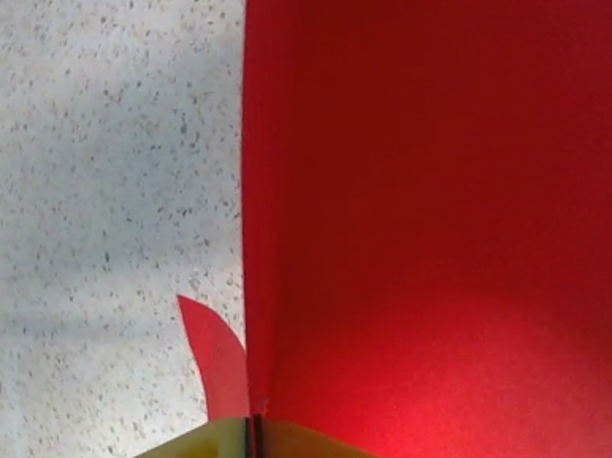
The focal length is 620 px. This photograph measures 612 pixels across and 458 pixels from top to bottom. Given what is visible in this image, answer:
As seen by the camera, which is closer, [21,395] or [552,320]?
[552,320]

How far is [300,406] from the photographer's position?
235 mm

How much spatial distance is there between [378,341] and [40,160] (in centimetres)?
23.6

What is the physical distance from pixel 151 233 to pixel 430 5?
16.8 centimetres

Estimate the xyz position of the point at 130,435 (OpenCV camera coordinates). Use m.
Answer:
(-0.092, 0.108, 0.318)

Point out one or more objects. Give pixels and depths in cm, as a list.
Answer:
- sheet (500, 156): 20.5 cm

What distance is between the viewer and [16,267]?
1.217 ft

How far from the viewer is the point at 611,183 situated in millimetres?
192

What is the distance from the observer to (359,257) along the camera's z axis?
0.23m

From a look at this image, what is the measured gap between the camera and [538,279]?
20.1 centimetres

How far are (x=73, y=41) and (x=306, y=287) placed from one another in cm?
20.3

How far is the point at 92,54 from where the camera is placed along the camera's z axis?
1.053 feet

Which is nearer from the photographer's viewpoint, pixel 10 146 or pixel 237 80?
pixel 237 80

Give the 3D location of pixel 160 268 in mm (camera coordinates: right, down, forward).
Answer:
(-71, 19, 300)

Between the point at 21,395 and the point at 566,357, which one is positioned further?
the point at 21,395

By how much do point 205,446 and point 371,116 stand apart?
16.1cm

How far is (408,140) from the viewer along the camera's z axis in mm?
217

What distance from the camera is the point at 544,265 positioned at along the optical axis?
7.89 inches
